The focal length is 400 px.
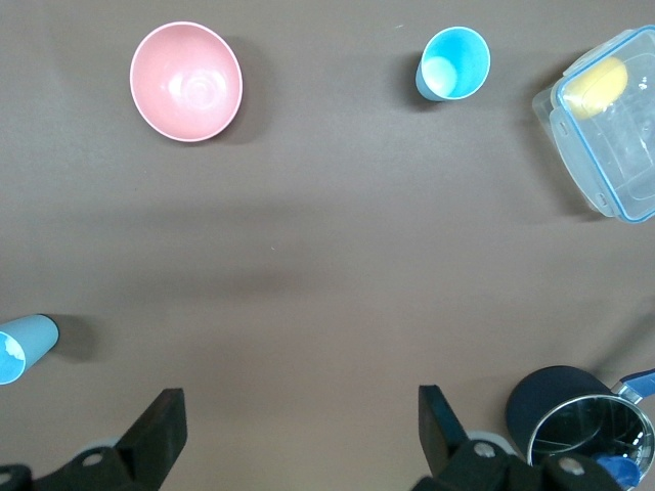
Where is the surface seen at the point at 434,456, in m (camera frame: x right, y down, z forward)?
(0.033, 0.067, 0.126)

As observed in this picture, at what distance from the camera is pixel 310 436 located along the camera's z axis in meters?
0.630

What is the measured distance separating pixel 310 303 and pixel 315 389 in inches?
5.55

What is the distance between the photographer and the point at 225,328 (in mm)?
590

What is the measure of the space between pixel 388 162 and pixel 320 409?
390mm

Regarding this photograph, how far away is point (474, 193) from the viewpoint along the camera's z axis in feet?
1.785

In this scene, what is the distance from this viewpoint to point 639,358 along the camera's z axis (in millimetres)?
596

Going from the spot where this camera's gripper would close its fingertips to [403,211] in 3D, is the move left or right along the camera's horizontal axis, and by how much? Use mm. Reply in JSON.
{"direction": "right", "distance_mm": 113}

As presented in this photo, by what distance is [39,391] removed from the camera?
0.616 metres

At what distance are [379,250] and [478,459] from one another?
466mm

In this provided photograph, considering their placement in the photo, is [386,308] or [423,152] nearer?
[423,152]

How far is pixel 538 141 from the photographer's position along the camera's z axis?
528 millimetres

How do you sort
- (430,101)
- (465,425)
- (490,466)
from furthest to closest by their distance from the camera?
(465,425) → (430,101) → (490,466)

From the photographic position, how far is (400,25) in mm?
499

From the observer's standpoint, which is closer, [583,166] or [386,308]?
[583,166]

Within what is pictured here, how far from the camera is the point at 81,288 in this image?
1.897ft

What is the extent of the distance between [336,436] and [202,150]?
1.572 feet

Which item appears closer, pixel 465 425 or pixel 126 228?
pixel 126 228

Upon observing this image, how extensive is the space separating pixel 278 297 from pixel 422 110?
325 mm

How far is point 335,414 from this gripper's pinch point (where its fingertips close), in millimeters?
501

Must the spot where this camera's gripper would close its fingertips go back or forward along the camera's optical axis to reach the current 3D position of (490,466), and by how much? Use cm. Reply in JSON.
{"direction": "back", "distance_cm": 6.7}

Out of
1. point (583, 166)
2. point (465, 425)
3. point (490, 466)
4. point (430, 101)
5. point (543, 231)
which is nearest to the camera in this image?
point (490, 466)

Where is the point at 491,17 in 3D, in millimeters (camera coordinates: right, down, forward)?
(205, -290, 496)

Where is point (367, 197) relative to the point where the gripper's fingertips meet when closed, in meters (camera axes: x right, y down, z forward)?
(0.063, -0.127, 0.383)

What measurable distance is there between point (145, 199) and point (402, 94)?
14.88 inches

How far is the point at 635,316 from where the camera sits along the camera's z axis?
581mm

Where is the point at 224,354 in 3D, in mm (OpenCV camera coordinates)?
(-160, 163, 599)
